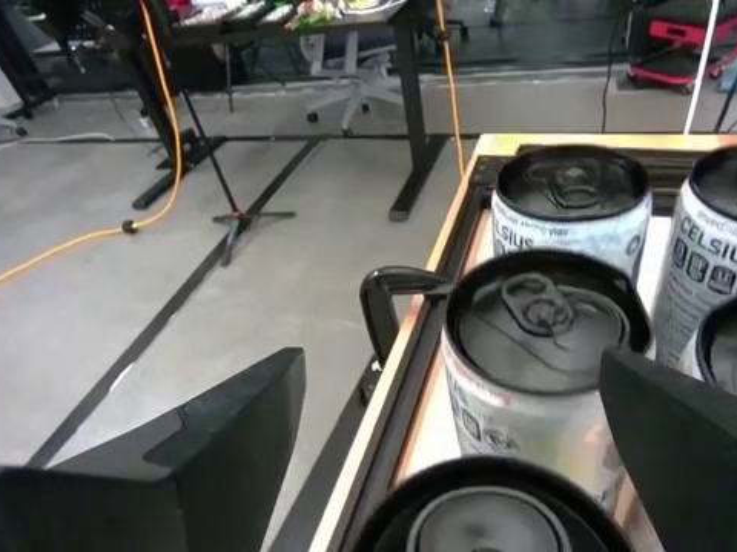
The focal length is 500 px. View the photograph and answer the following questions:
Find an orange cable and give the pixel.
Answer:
[74,239]

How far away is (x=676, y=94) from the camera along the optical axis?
95.22 inches

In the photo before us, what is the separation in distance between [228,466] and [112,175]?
324.5 cm

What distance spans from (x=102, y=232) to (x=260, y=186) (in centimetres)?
77.0

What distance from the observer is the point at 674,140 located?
55.5 cm

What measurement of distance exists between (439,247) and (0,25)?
4.54m

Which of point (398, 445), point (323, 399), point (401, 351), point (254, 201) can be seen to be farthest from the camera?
point (254, 201)

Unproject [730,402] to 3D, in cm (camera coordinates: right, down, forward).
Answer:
(5.6, 2.0, 7.3)

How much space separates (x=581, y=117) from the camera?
2424 millimetres

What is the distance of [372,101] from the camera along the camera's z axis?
297.5cm

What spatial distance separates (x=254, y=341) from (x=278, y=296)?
21.2 centimetres

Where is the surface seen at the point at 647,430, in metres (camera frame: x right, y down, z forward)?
(0.049, 0.027, 0.084)

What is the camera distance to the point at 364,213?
2.11 meters

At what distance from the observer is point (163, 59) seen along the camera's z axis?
2.03 m

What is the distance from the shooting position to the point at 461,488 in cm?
10.1

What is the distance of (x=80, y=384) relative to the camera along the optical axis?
167.1cm

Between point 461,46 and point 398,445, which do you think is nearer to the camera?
point 398,445

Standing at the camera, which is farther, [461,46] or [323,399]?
[461,46]
